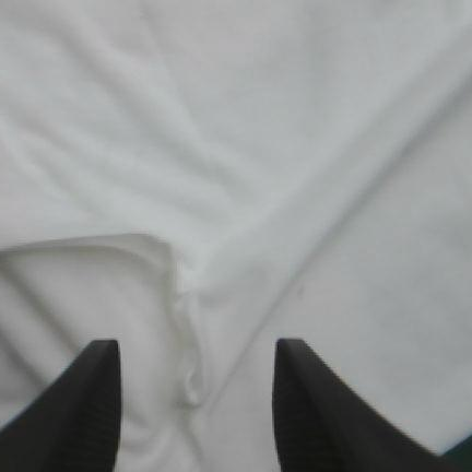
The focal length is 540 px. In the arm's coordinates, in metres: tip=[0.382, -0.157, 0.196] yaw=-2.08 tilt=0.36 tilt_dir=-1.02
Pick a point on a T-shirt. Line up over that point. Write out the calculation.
T-shirt: pixel (190, 295)
Where the gripper would land: (152, 297)
Error right in the picture ≈ 0.016 m
Error up in the picture ≈ 0.000 m
Picture right, in the arm's axes = (cos(yaw), sin(yaw)) = (cos(-2.08), sin(-2.08)) = (-0.487, -0.873)
Picture up, in the arm's axes = (-sin(yaw), cos(yaw)) = (0.873, -0.487)
Move = error right × picture right + error up × picture up = 0.016 × (-0.487, -0.873) + 0.000 × (0.873, -0.487) = (-0.008, -0.014) m
Goal = tip + move = (0.382, -0.157) + (-0.008, -0.014) = (0.374, -0.171) m
Length of the move = √((-0.008)² + (-0.014)²) = 0.016 m
Lined up to begin with (within 0.02 m)? 0.016 < 0.02, so yes
